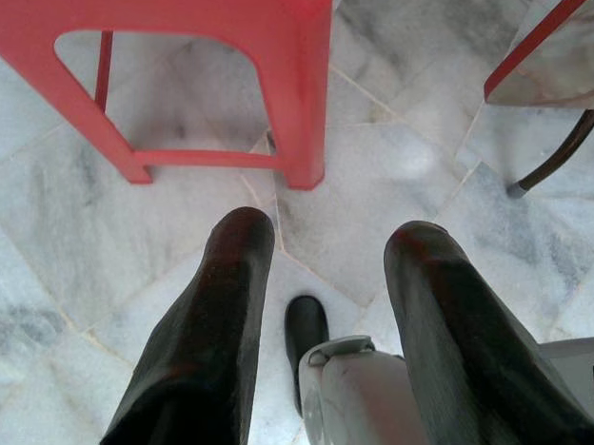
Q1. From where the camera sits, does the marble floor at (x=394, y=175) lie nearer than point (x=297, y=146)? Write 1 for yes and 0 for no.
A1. 0

